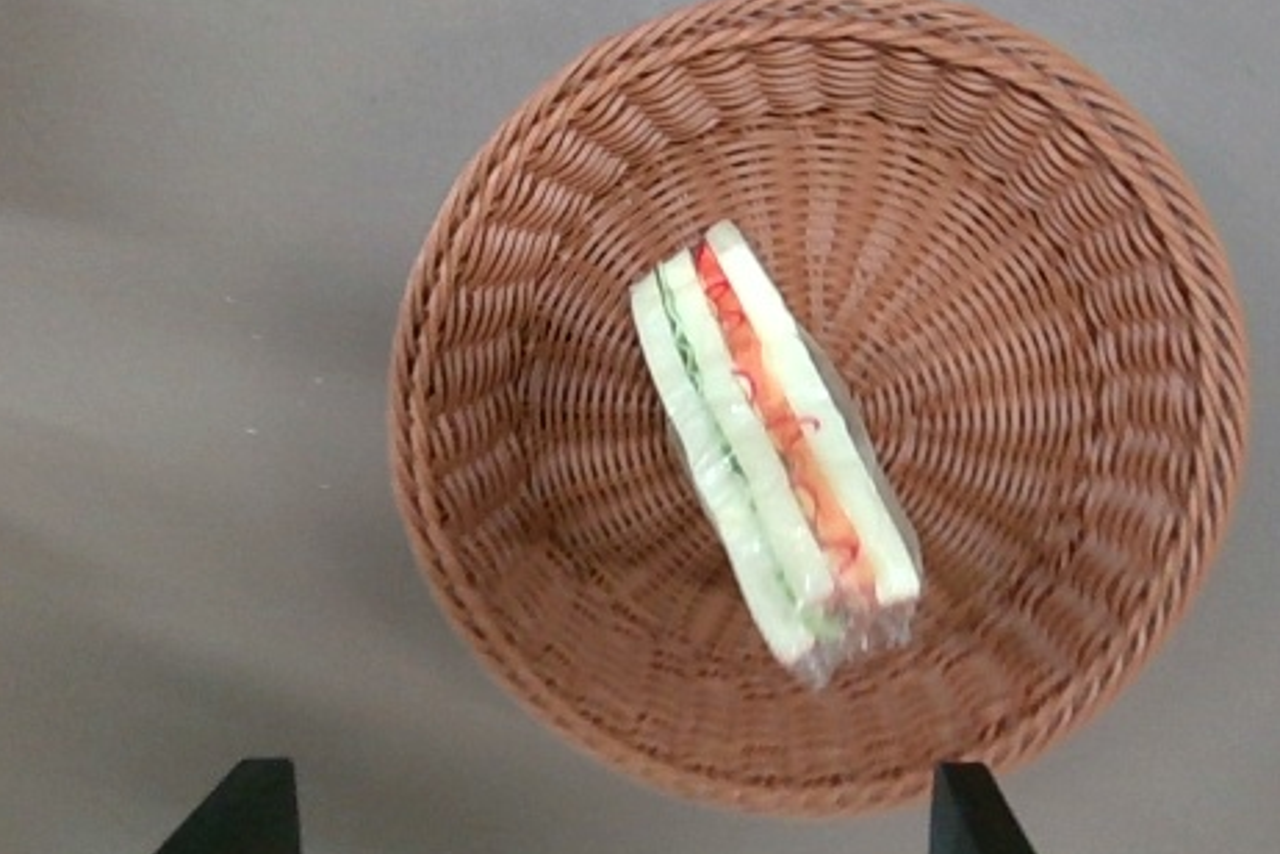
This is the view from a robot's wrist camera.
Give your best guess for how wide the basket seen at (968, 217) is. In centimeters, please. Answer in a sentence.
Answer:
From the image, the width of the basket seen at (968, 217) is estimated at 28.7 centimeters.
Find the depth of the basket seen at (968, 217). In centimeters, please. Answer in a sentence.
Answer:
From the lens, the basket seen at (968, 217) is about 38.7 centimeters away.
